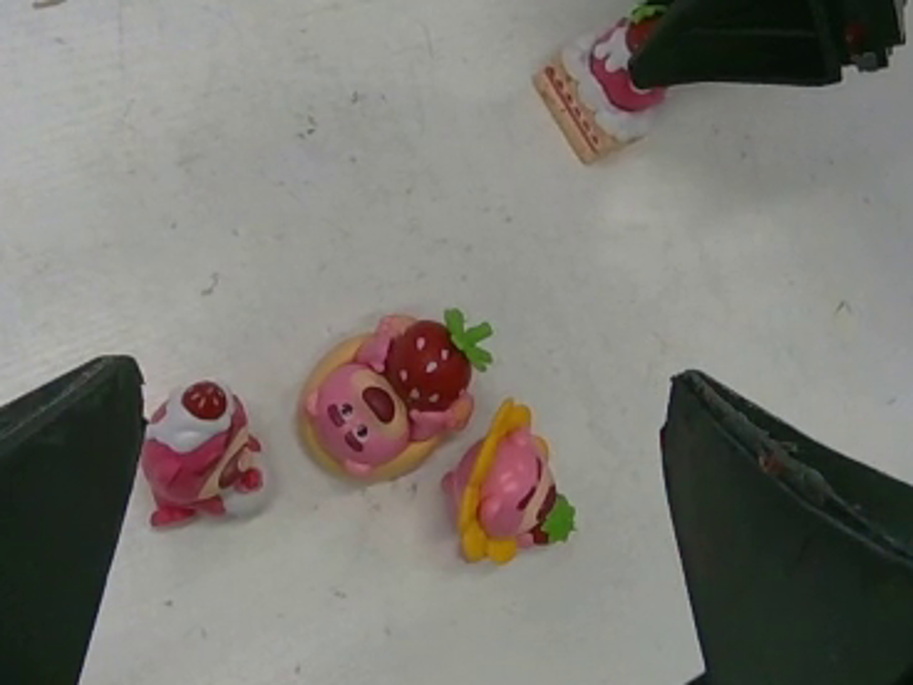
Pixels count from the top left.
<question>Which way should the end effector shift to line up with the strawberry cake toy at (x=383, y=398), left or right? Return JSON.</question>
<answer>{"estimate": "left"}</answer>
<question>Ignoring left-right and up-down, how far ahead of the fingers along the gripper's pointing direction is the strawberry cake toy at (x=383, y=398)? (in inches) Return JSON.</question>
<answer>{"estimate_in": 3.9}</answer>
